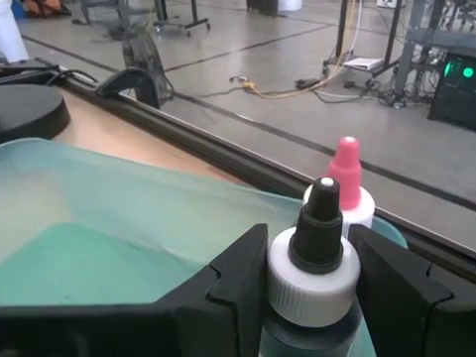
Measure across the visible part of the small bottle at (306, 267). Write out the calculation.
Actual size ≈ 2.5 cm
Edge pixels: (268, 267), (359, 267)
Apparent size = 359 − 268 = 91 px
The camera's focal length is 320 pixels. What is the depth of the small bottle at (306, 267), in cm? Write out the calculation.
Depth = focal length × actual size / apparent size = 320 × 2.5 / 91 = 8.8 cm
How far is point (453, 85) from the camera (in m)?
2.233
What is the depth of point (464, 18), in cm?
263.5
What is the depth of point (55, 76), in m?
0.453
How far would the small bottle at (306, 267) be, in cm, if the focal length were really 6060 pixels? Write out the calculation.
Depth = focal length × actual size / apparent size = 6060 × 2.5 / 91 = 166.5 cm
